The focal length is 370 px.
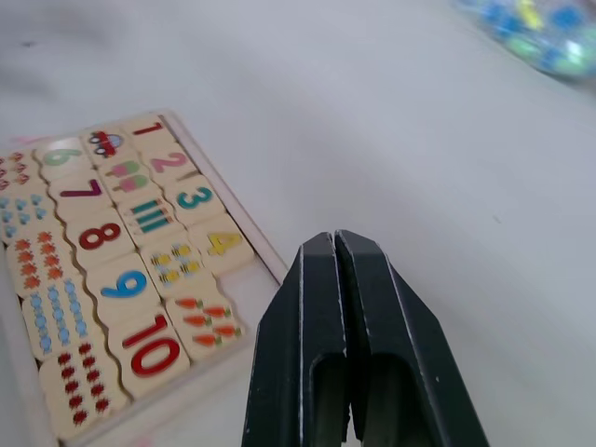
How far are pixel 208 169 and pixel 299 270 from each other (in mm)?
180

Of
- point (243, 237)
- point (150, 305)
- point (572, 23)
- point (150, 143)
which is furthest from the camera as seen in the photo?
point (572, 23)

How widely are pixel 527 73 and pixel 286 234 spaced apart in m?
0.348

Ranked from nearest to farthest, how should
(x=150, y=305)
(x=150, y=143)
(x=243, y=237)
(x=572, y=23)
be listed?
(x=150, y=305), (x=243, y=237), (x=150, y=143), (x=572, y=23)

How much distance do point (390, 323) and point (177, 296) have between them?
0.143m

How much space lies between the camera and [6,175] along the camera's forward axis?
0.712ft

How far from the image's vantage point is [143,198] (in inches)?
8.55

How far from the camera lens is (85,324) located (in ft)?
0.551

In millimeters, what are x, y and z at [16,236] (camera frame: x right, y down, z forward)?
(-151, 9, 192)

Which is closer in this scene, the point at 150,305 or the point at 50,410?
the point at 50,410

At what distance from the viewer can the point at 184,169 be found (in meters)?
0.236

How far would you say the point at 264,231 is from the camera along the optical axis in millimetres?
215

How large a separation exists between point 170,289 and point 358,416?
0.140 meters

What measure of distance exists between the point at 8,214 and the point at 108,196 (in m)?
0.052

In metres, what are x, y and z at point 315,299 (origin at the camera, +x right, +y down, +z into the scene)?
(0.003, 0.015, 0.067)

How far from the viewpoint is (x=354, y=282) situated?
0.072 meters

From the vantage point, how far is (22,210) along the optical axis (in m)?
0.202

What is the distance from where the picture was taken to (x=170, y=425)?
149 mm

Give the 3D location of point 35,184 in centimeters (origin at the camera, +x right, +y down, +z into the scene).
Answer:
(-15.7, -2.1, 21.4)

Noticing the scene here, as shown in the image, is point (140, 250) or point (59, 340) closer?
point (59, 340)

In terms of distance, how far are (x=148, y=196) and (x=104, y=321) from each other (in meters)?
0.079

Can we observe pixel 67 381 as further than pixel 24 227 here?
No

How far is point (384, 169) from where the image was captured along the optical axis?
0.259 metres
